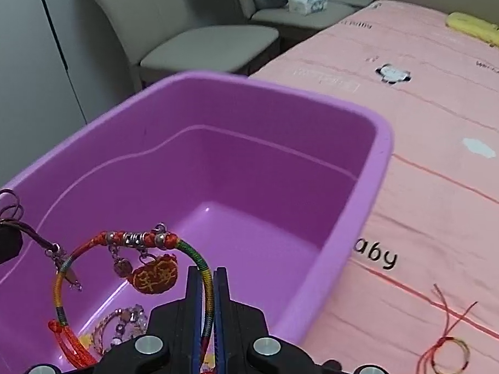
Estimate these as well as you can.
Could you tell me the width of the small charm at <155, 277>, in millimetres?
14

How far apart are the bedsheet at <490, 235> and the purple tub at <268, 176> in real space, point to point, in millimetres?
342

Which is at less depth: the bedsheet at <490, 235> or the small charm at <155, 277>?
small charm

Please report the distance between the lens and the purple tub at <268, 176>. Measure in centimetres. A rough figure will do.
38

